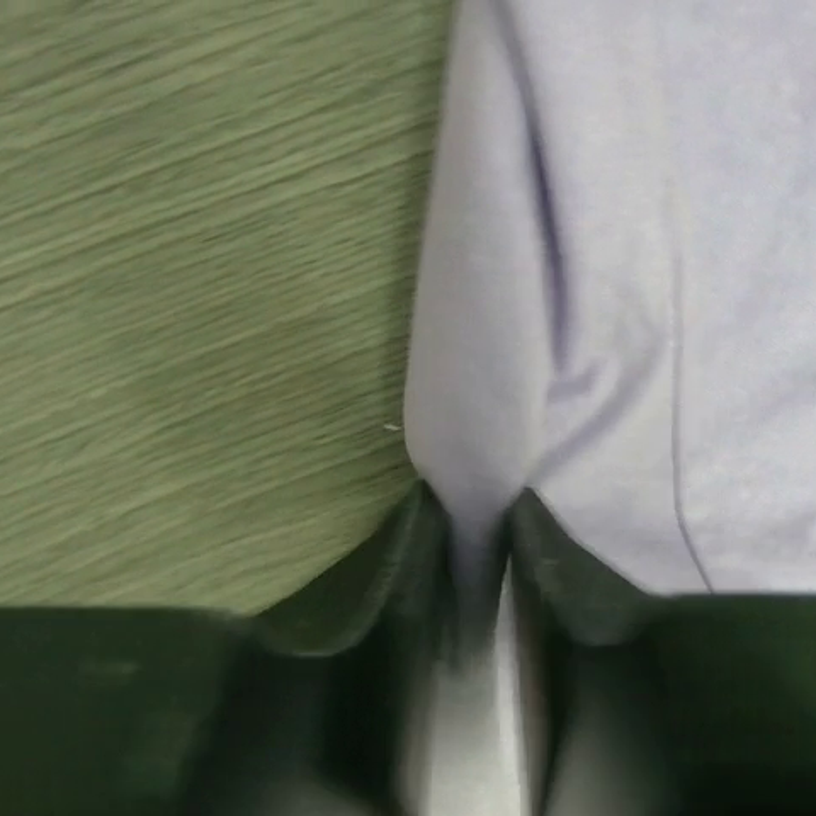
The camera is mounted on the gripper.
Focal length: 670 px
<question>To push the lavender cloth @ x=721, y=310 aside, should the gripper travel along the left or right part of the frame?</question>
<answer>right</answer>
<question>Between saying the lavender cloth @ x=721, y=310 is on the photo's right and saying it is on the photo's left, which is the mistake, the first or the second?</question>
<answer>the second</answer>
